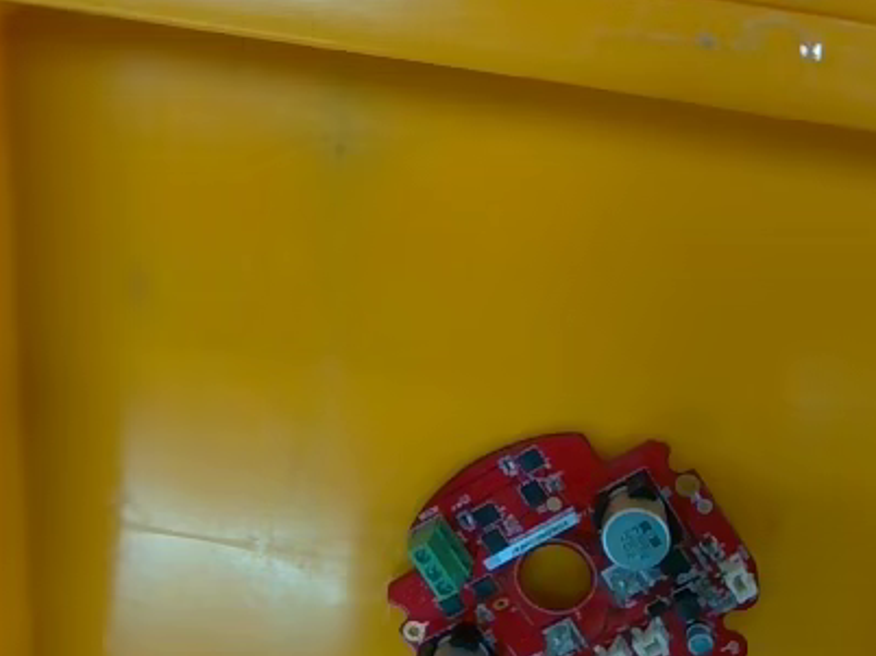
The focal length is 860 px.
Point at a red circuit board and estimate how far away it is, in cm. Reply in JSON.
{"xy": [497, 511], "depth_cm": 22.1}
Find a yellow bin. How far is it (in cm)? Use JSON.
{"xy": [310, 90], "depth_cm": 19.3}
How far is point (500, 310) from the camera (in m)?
0.207
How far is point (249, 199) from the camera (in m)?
0.202
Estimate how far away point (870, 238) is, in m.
0.197
